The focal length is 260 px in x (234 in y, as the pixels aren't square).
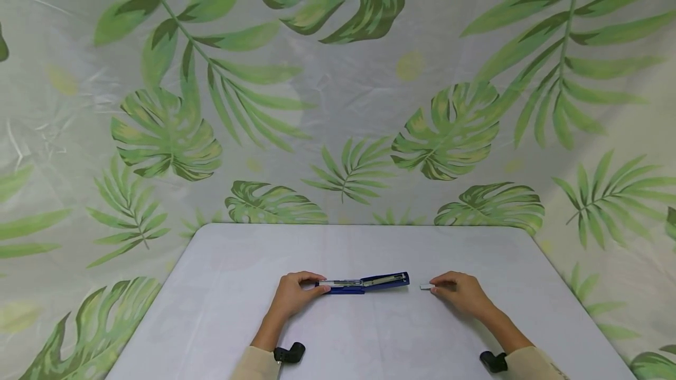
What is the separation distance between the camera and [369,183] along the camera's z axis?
66.4 cm

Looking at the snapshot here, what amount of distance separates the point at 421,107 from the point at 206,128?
463 millimetres

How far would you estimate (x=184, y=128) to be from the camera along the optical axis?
0.548 m

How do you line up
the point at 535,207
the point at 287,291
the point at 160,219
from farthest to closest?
the point at 535,207, the point at 160,219, the point at 287,291

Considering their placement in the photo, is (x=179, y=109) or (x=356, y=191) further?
(x=356, y=191)

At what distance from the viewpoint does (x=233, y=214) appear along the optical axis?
30.73 inches

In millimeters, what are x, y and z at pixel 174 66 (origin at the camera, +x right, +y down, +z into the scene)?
(-286, -252, 461)

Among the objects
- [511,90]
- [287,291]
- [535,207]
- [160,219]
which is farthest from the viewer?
[535,207]

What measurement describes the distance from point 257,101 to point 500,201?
0.683m

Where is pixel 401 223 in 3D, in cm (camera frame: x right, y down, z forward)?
(21.0, 10.8, 78.8)

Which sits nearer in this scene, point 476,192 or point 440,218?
point 476,192

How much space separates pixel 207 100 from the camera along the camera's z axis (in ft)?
1.732

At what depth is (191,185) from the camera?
0.703 meters

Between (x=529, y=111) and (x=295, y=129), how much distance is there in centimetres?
46.8

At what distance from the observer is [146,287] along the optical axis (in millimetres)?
575

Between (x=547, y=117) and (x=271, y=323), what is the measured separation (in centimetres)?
71.4

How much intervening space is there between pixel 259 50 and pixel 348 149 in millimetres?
267

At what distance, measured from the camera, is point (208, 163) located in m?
0.641

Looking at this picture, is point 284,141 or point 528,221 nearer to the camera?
point 284,141

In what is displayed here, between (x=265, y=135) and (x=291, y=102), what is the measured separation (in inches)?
4.27

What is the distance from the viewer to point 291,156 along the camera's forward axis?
1.967ft

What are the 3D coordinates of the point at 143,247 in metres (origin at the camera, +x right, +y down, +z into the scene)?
(-0.423, 0.138, 0.569)

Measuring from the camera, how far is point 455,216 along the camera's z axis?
75.1 centimetres
